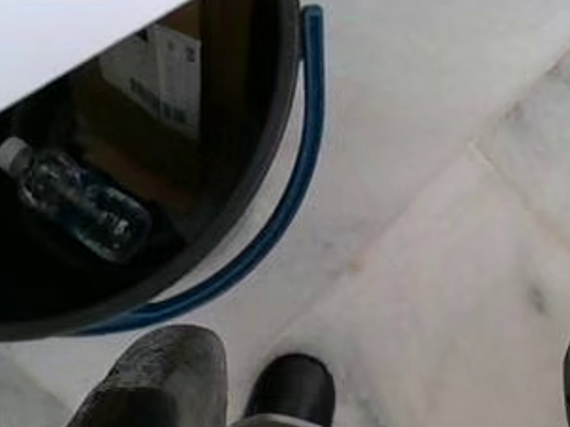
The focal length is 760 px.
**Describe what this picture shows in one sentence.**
Looking down at a pale marble floor, the picture shows a dark round-edged container with a clear plastic bottle inside, a curved blue strip around its rim, and two dark gripper fingertips at the bottom edge.

**Tell me the distance from the viewpoint to the spot at pixel <486, 230>. Report lengths in cm.**
63.7 centimeters

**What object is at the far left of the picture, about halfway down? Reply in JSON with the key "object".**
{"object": "clear plastic bottle with a white cap"}

**does the point located at <292, 211> exceed 60 centimeters in distance from the camera
(Y/N)**
N

**How long would a straight line from the point located at <292, 211> to the spot at pixel <503, 292> be? Report lengths in cm.**
28.9 centimeters

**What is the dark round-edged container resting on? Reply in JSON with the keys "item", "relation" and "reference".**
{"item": "dark round-edged container", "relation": "on", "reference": "pale marble floor"}

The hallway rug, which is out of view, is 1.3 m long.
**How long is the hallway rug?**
1.3 m long

